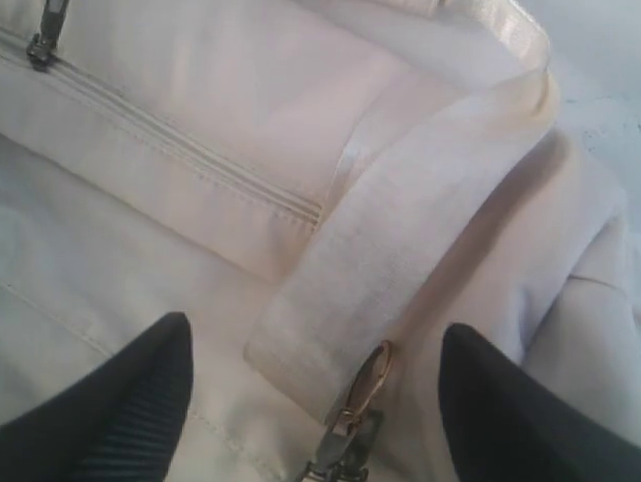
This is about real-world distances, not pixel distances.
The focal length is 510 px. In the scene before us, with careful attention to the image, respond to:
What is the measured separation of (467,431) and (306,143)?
152mm

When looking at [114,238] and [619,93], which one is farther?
[114,238]

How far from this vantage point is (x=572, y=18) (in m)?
0.210

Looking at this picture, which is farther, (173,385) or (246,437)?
(246,437)

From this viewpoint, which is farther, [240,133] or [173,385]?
[240,133]

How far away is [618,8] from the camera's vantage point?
8.06 inches

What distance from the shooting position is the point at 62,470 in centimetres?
6.1

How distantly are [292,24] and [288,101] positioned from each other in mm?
37

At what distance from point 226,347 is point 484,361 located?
0.158 m

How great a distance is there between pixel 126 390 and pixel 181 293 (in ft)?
0.516

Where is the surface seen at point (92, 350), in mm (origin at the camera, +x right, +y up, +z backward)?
(-106, -51, -241)

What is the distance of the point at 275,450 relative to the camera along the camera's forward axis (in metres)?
0.235

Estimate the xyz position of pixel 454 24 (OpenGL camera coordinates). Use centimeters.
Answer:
(5.9, 9.6, -22.5)

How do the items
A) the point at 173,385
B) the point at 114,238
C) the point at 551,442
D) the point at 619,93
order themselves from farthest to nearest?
the point at 114,238
the point at 619,93
the point at 173,385
the point at 551,442

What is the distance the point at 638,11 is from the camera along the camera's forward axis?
0.203m

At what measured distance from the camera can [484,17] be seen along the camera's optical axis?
219 mm

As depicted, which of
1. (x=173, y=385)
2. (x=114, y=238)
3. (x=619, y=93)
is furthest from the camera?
(x=114, y=238)

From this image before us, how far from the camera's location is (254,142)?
0.754 ft

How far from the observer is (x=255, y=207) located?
0.229 m

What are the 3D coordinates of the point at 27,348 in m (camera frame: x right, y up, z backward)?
(-0.143, -0.052, -0.253)

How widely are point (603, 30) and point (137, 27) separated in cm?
20.1

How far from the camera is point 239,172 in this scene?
0.755ft

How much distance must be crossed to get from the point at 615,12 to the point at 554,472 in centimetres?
20.3
